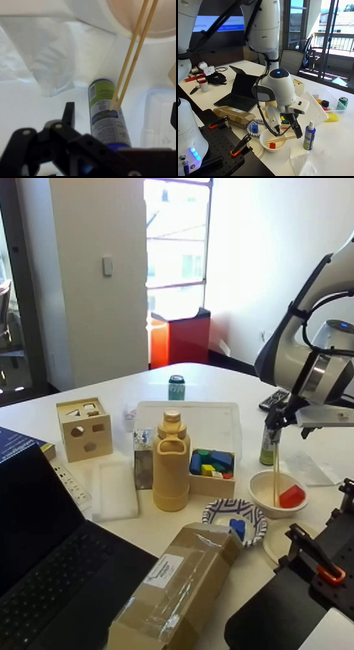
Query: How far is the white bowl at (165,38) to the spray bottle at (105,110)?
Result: ~124 millimetres
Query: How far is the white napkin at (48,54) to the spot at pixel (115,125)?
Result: ~154 millimetres
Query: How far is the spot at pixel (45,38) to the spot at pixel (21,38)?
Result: ~36 millimetres
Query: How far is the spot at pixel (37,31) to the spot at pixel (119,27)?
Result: ~126 millimetres
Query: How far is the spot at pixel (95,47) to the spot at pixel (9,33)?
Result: ~131 millimetres
